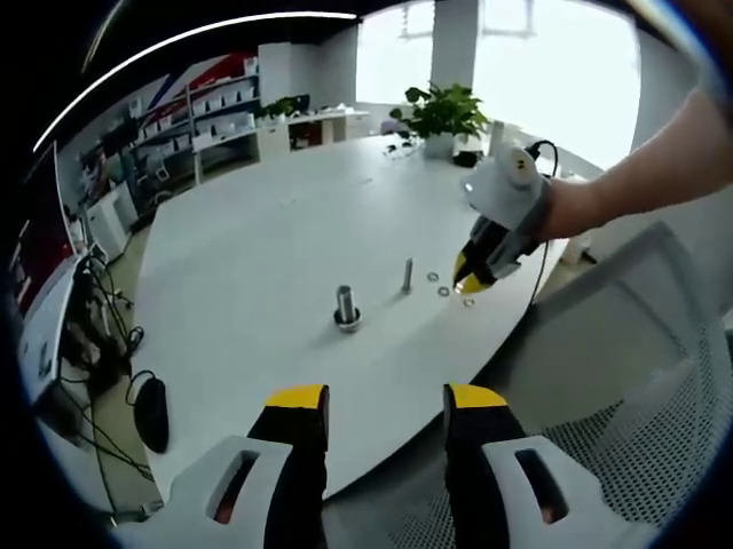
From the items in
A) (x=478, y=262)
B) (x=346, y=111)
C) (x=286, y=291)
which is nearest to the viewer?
(x=478, y=262)

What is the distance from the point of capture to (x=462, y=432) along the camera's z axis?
0.068 m

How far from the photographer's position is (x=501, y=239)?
0.280m

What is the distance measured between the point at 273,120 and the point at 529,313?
3.664 meters

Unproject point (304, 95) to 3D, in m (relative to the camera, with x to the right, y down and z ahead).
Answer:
(-1.264, -3.010, 2.967)

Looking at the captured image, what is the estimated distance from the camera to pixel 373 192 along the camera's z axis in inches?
25.64

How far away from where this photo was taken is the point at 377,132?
11.834 feet

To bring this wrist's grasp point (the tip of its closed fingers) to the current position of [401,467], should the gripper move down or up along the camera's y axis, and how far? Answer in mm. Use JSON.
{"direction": "down", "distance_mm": 146}

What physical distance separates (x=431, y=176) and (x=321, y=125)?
3200 millimetres

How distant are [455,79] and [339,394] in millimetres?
3186

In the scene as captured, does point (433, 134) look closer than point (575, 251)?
Yes

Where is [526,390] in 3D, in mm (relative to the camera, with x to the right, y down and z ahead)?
(187, 143, 250)

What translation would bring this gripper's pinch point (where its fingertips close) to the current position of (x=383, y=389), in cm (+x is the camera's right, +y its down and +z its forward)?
(0.4, 7.8, 14.1)

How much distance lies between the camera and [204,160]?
3531 millimetres

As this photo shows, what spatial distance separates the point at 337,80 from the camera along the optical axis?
11.846 ft

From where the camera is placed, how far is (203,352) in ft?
0.911

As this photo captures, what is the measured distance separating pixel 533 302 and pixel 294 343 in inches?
15.37

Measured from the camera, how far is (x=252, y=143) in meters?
2.546

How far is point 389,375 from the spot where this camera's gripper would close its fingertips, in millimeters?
169

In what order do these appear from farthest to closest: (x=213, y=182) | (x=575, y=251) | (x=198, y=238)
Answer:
(x=575, y=251), (x=213, y=182), (x=198, y=238)

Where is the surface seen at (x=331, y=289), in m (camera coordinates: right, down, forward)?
(-0.079, 0.016, 0.379)

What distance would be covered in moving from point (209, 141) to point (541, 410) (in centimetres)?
335.6

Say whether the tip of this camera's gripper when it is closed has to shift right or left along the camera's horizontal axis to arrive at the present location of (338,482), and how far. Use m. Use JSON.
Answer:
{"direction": "left", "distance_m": 0.042}

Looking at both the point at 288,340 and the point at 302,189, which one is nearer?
the point at 288,340

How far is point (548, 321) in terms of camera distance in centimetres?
31.8

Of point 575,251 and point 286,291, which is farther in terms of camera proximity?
point 575,251

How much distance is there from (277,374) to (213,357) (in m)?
0.110
